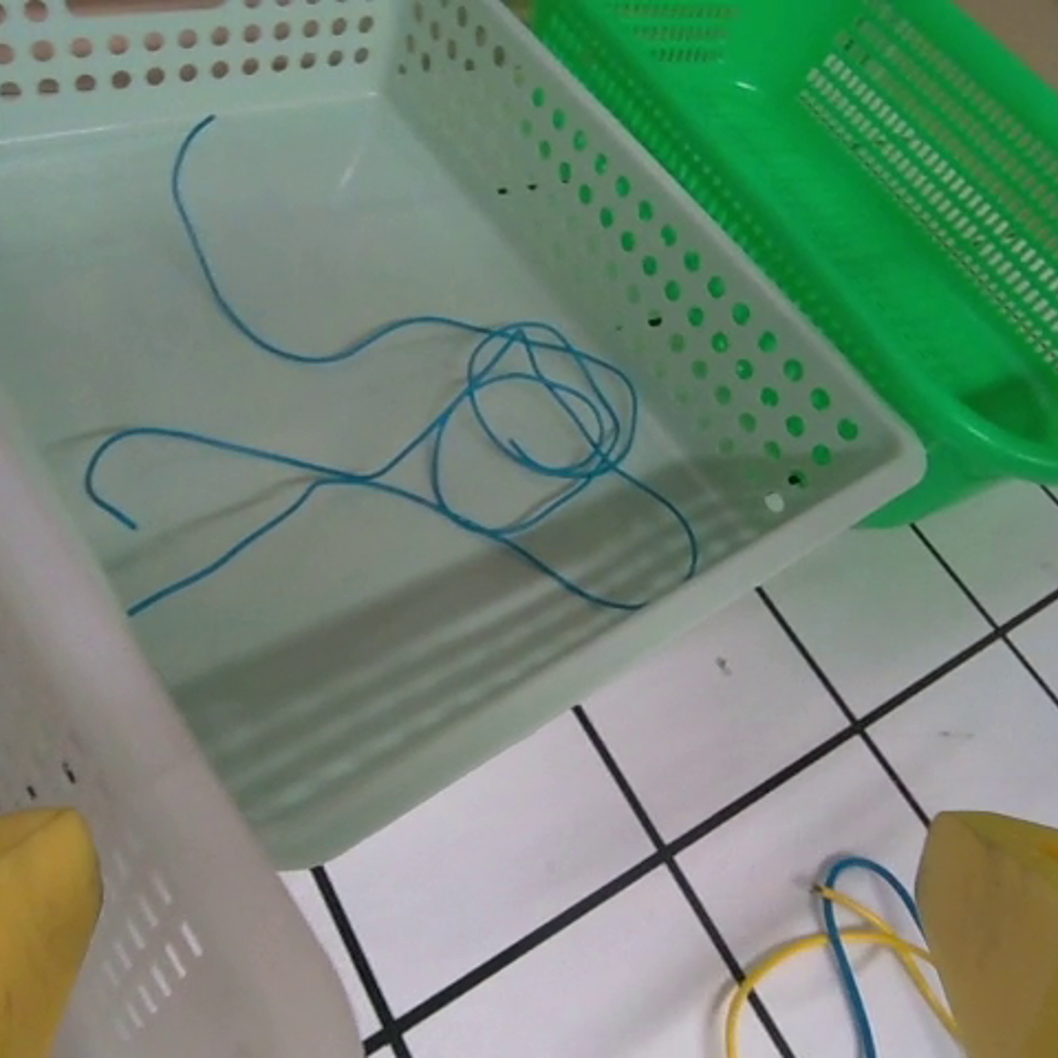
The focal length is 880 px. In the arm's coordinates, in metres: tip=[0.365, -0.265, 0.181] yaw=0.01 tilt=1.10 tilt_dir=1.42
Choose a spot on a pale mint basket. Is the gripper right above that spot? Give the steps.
Pale mint basket: at (400, 164)
Going straight down, the gripper lands at: (309, 1024)
Gap right in the image ≈ -0.004 m
Gap up in the image ≈ 0.362 m
Image right, in the arm's axes = (cos(yaw), sin(yaw)) = (cos(0.01), sin(0.01)) = (1.000, 0.010)
Image up, in the arm's axes = (-sin(yaw), cos(yaw)) = (-0.010, 1.000)
Move = gap right × image right + gap up × image up = -0.004 × (1.000, 0.010) + 0.362 × (-0.010, 1.000) = (-0.008, 0.362) m
Goal = tip + move = (0.365, -0.265) + (-0.008, 0.362) = (0.357, 0.097) m
Length of the move = √((-0.008)² + 0.362²) = 0.362 m
Lined up (within 0.02 m)? 0.362 ≥ 0.02, so no
